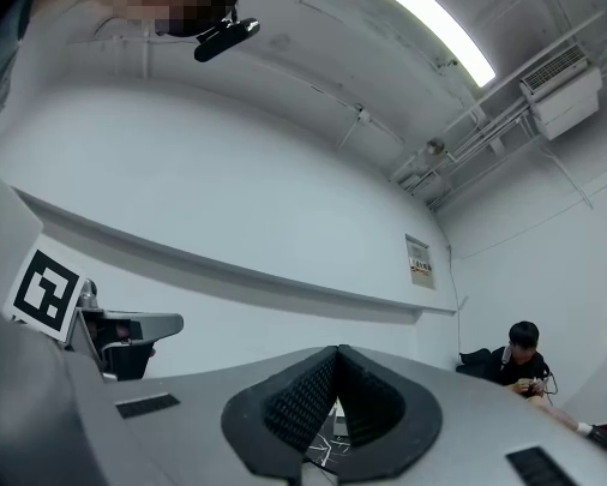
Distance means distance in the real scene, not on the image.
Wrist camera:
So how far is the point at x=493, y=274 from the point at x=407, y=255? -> 1.13 meters
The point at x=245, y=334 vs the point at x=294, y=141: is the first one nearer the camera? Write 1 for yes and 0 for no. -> 1
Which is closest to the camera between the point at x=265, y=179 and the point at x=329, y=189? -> the point at x=265, y=179
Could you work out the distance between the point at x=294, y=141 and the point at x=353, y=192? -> 0.74 meters
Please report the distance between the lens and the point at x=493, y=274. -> 1.32 meters
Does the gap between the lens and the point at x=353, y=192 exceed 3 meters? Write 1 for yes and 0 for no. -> 0
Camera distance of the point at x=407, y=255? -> 1.56 meters
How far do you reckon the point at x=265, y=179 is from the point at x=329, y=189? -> 0.53 meters
